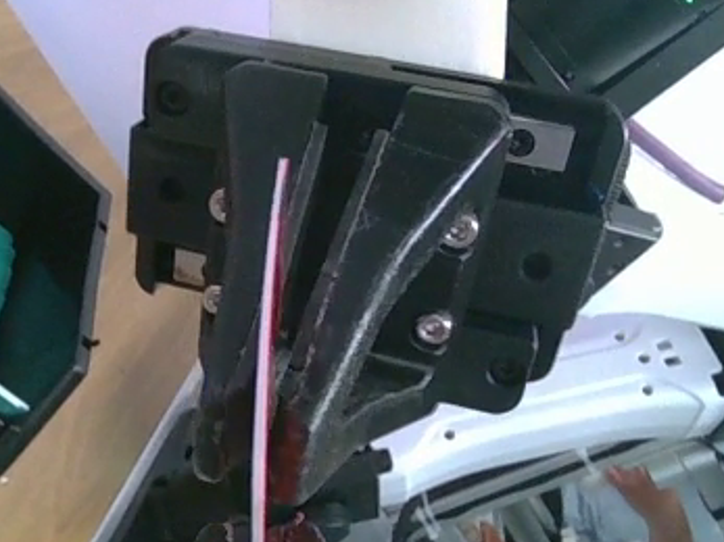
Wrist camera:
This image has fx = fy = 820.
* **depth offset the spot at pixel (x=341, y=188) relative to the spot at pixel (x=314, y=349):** 0.037m
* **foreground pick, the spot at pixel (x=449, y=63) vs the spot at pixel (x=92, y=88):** the spot at pixel (x=449, y=63)
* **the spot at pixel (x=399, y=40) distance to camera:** 0.172m
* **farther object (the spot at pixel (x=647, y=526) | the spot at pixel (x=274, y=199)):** the spot at pixel (x=647, y=526)
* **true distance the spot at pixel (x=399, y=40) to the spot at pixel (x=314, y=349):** 0.085m
